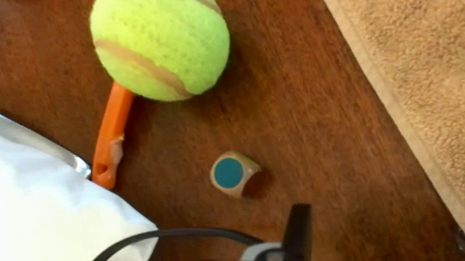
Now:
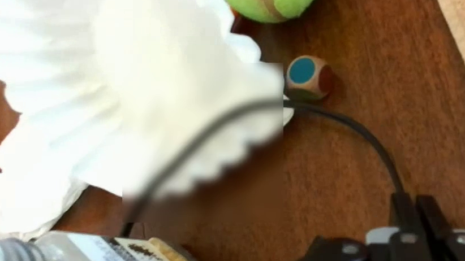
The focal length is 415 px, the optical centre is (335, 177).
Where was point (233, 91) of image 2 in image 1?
moved
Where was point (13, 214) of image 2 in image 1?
out of view
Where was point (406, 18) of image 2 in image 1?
[329, 82]
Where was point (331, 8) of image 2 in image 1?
[244, 72]
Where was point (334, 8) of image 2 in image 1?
[247, 72]
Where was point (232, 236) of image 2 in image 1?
out of view
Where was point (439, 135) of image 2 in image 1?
[386, 203]
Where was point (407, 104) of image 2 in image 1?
[348, 174]
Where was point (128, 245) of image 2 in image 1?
out of view
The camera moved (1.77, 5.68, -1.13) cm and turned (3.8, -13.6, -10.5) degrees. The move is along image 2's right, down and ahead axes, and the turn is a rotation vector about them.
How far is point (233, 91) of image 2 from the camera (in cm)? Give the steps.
Match in image 1: it moved, so can't triangulate
Estimated depth ≈ 22.1 cm
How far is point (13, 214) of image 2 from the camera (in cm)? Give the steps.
Match in image 1: out of view, so can't triangulate
Estimated depth ≈ 31.3 cm
